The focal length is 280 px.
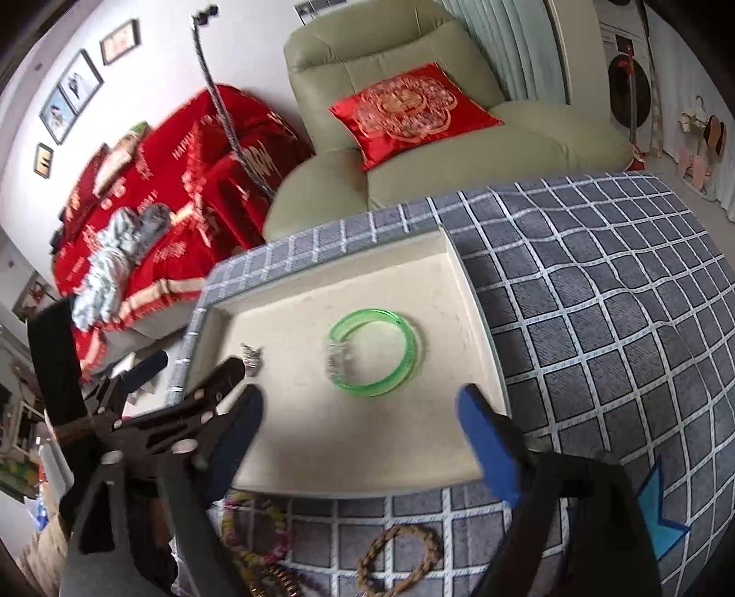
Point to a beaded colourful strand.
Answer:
(257, 542)

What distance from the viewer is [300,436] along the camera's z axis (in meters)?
0.210

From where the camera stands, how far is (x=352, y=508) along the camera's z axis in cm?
16.5

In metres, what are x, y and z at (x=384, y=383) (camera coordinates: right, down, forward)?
(0.018, 0.052, 0.209)

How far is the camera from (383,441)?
0.610 ft

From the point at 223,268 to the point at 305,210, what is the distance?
23.9 centimetres

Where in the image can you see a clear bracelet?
(336, 360)

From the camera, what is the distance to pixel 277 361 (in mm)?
264

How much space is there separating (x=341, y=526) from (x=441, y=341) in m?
0.160

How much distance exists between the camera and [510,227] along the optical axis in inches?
10.09

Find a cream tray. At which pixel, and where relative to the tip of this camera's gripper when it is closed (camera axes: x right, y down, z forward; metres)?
(349, 450), offset (-0.008, 0.063, 0.061)

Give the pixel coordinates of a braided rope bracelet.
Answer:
[398, 558]

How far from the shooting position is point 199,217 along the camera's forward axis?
0.717 m

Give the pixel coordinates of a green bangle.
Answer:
(404, 353)

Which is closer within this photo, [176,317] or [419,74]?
[419,74]

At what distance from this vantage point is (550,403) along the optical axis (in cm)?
15.6

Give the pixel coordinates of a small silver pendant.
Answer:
[251, 356]

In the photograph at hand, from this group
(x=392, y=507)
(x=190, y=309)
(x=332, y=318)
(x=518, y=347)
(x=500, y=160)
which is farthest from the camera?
(x=190, y=309)

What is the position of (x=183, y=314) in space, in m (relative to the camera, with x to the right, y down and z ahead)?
(-0.771, 0.002, 1.067)

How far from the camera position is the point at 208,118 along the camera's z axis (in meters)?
0.973

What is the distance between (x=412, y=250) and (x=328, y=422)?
0.571 ft

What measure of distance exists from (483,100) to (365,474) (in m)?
1.154

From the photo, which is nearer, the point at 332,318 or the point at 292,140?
the point at 332,318
